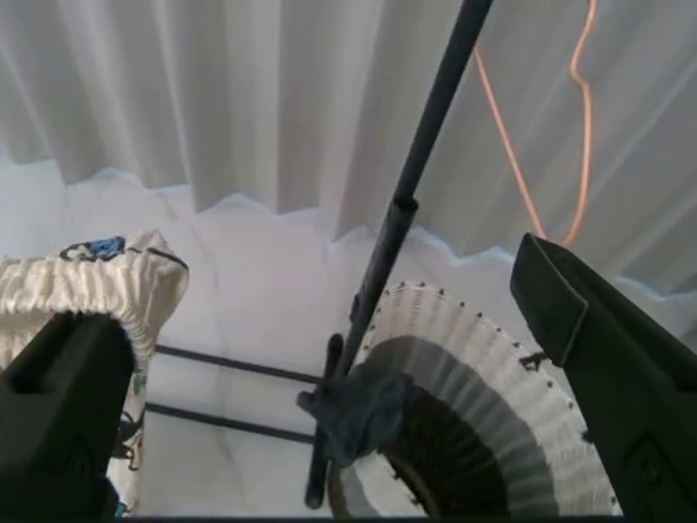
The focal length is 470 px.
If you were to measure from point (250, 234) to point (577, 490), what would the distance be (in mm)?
996

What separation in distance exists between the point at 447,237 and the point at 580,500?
836 mm

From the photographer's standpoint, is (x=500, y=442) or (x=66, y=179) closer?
(x=500, y=442)

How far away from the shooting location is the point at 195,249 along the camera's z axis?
131.8cm

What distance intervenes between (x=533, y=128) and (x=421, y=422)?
2.263ft

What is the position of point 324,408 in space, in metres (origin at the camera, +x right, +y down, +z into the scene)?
(-0.032, 0.194, 0.620)

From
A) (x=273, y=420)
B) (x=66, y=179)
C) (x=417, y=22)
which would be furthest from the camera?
(x=66, y=179)

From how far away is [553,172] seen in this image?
1.199 m

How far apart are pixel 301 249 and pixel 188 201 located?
0.382m

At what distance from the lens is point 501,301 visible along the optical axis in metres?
1.409

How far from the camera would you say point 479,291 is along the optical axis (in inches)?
55.65

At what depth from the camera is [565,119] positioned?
3.493ft

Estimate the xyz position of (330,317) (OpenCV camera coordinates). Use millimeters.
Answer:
(-51, 151, 1275)

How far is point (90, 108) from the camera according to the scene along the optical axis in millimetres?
1214

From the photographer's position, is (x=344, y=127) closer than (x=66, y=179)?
Yes

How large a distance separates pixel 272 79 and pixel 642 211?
3.183 feet

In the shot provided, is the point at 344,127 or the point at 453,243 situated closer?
the point at 344,127

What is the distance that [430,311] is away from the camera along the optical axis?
2.859ft

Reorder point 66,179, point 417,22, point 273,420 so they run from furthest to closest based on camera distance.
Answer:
1. point 66,179
2. point 273,420
3. point 417,22

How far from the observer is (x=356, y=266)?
1377mm

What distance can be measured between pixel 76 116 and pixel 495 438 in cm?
130.2

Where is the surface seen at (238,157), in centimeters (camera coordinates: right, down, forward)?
(-31.0, -29.4, 130.5)

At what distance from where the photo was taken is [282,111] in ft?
3.684
